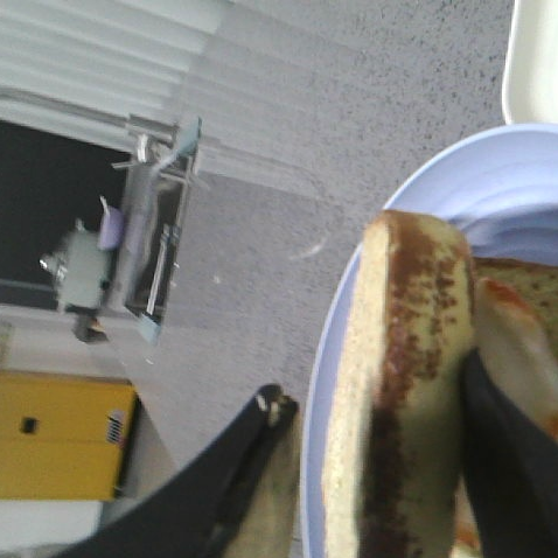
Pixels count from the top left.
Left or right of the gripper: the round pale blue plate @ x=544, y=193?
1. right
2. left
1.
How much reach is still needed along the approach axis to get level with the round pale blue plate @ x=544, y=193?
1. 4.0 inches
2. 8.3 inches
1.
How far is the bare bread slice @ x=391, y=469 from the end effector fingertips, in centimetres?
1.4 centimetres
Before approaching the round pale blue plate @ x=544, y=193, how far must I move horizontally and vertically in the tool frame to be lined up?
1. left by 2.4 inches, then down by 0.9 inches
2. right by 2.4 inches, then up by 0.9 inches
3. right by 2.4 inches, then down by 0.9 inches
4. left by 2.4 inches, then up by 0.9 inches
2.
